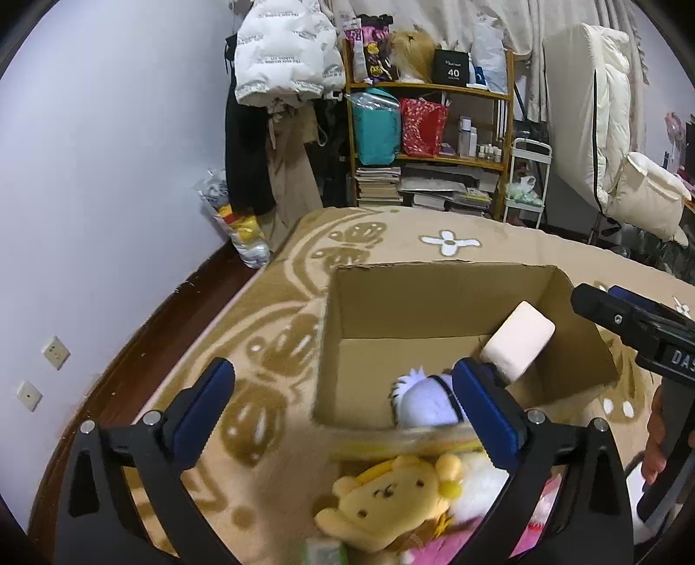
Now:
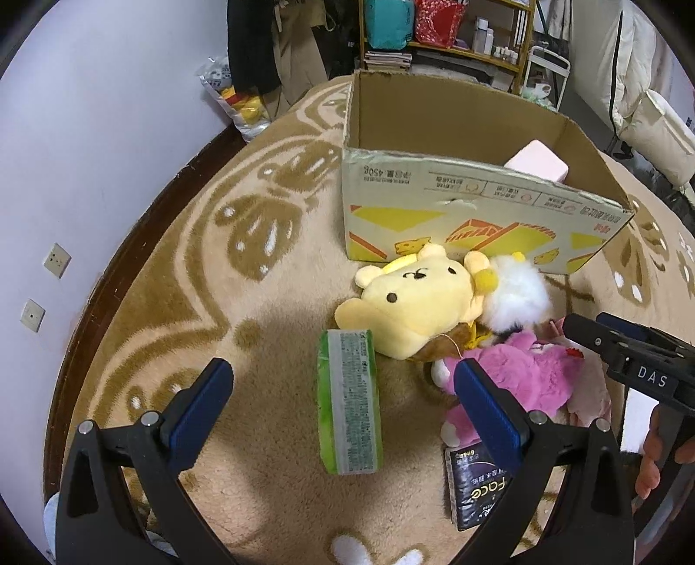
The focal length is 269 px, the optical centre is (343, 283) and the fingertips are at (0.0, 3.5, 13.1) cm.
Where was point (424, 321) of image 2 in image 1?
[390, 529]
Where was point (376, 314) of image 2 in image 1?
[349, 525]
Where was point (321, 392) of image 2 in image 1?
out of view
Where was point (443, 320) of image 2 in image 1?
[408, 526]
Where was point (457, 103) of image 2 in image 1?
[437, 288]
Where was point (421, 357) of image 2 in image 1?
[389, 549]
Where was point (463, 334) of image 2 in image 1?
[428, 529]
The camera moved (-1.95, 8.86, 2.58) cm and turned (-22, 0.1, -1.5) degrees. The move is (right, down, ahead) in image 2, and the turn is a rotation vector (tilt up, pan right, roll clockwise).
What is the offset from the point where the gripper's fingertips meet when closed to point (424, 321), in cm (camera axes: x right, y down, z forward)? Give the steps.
In image 1: (390, 529)
Lens distortion: too large to triangulate
Depth ≈ 15.4 cm
Right of the camera ≈ 4.8 cm
Down from the camera ≈ 2.2 cm
From the fingertips = (right, down, depth) - fingertips = (4.8, 2.2, 15.4) - (0.0, 3.5, 13.1) = (4.8, -1.3, 2.3) cm
Between the fingers? no
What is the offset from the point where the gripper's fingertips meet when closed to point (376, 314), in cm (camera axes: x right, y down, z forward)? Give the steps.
In image 1: (349, 525)
Lens distortion: too large to triangulate
Depth ≈ 15.7 cm
Right of the camera = (x - centre x) * depth / focal length = (376 - 343) * 15.7 / 269 = 1.9 cm
Down from the camera = (y - centre y) * depth / focal length = (314 - 283) * 15.7 / 269 = 1.8 cm
From the fingertips = (right, down, depth) - fingertips = (1.9, 1.8, 15.7) - (0.0, 3.5, 13.1) = (1.9, -1.7, 2.6) cm
Between the fingers? no
